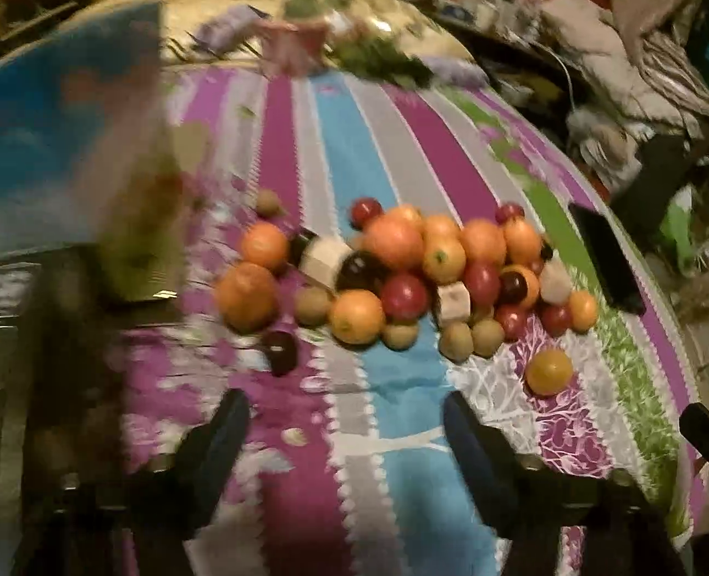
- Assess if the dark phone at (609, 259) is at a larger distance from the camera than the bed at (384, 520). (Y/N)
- Y.
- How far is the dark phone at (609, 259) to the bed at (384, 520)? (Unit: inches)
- Roughly 14.5 in in a straight line.
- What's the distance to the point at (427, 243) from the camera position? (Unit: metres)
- About 0.224 m from the camera.
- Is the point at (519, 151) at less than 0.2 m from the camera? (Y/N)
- N.
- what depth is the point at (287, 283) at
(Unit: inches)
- I'd say 9.3 in.
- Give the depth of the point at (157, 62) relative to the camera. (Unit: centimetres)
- 17.5 cm.
